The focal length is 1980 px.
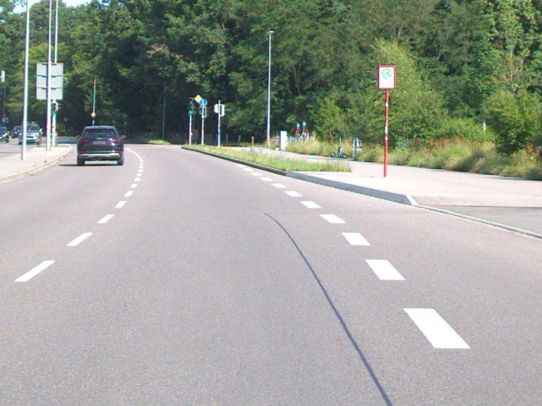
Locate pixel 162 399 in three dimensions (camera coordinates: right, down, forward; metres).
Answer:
(-0.59, 1.07, 10.80)

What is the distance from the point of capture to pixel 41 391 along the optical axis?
1123cm

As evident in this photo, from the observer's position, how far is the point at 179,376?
38.8 ft

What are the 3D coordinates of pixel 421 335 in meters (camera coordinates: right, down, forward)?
(1.07, 0.93, 14.06)

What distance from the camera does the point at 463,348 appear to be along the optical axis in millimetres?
13303

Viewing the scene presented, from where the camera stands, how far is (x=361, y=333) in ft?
46.4

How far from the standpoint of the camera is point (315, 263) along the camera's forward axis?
20.9 metres

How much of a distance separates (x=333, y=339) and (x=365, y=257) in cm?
795

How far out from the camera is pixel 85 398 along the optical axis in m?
10.9

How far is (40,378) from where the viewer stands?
11806mm

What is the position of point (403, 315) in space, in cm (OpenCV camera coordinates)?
(104, 87, 1549)

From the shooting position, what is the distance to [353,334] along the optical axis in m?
14.1

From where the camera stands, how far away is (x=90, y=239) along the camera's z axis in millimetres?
25199
